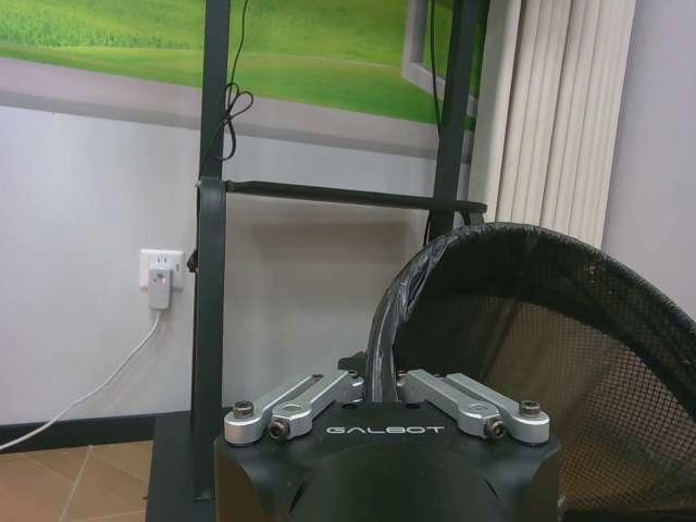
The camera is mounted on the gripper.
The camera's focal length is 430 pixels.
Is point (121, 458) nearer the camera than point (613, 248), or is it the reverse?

Point (121, 458)

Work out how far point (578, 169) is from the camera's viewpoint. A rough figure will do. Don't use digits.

One hundred six centimetres

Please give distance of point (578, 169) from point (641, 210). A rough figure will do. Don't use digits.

Nineteen centimetres

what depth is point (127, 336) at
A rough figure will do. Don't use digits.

Ninety-three centimetres

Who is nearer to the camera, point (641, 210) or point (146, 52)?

Point (146, 52)

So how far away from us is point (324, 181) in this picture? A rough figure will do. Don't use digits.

One hundred one centimetres

